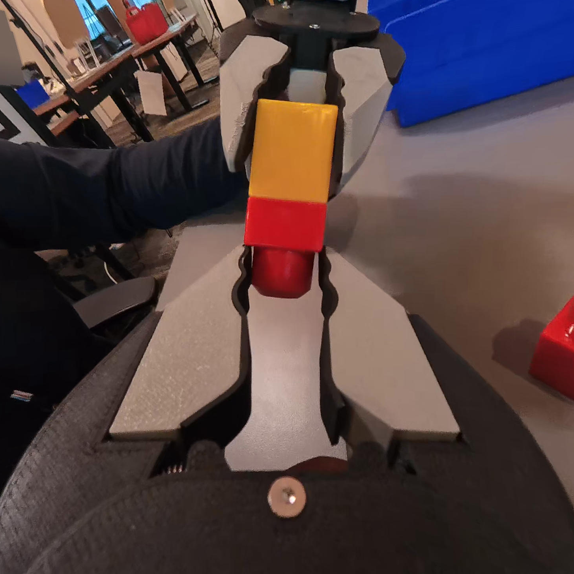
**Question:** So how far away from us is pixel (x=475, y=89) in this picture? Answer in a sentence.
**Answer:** The distance from the camera to pixel (x=475, y=89) is 30.8 centimeters.

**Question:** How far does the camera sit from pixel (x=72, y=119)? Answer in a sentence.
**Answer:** The z-distance from the camera to pixel (x=72, y=119) is 162.6 centimeters.

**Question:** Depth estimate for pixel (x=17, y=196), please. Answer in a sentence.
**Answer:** Along the camera's viewing axis, pixel (x=17, y=196) is 32.7 centimeters out.

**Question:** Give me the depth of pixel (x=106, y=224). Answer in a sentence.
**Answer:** Pixel (x=106, y=224) is at a depth of 37.2 centimeters.

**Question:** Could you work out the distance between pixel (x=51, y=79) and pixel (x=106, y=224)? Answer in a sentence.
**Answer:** distance from pixel (x=51, y=79) to pixel (x=106, y=224) is roughly 243.8 centimeters

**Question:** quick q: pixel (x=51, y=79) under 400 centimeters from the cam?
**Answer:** yep

